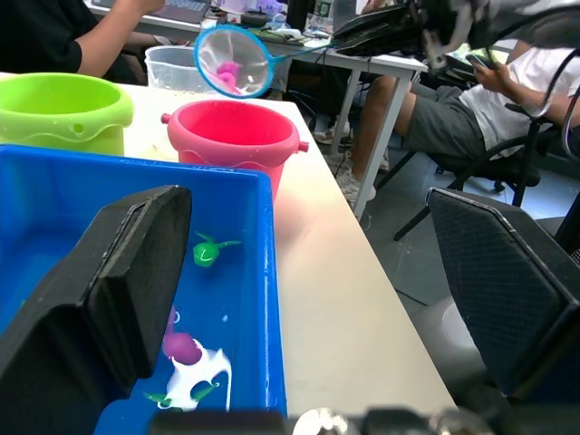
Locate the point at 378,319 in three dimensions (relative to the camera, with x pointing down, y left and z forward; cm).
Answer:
(8.4, -7.3, 28.6)

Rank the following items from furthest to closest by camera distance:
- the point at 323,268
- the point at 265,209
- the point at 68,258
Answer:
the point at 323,268 → the point at 265,209 → the point at 68,258

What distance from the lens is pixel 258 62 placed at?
14.68 inches

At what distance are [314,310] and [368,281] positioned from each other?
69 mm

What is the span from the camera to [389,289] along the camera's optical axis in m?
0.318

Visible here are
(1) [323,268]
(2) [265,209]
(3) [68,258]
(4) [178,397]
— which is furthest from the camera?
(1) [323,268]

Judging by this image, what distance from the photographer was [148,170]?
26.6 centimetres

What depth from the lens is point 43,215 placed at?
0.892ft

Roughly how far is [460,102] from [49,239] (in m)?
1.706

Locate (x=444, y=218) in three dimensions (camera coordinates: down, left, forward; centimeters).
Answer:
(0.1, -4.1, 9.2)

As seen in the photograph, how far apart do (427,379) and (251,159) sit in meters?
0.210

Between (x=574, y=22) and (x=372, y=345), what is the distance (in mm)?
336

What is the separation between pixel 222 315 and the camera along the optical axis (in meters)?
0.243

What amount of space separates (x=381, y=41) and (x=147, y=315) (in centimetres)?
35.2

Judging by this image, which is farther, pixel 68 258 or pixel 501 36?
pixel 501 36

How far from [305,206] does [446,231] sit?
1.046 feet

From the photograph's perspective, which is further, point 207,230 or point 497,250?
point 207,230

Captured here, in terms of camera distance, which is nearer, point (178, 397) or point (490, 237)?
point (490, 237)

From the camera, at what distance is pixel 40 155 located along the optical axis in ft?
0.823

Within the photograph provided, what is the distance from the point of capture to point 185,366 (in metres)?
0.204

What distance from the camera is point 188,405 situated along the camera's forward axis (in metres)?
0.188

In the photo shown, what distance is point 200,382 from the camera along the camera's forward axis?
0.200 metres

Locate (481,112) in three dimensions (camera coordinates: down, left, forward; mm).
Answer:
(-430, -814, 1478)
